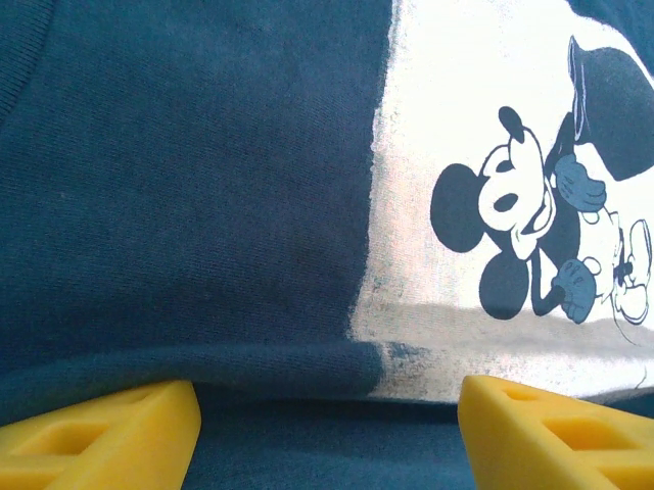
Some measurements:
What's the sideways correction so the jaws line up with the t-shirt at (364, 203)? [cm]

right 1.2 centimetres

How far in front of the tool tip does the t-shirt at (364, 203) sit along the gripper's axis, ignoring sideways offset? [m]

0.041 metres

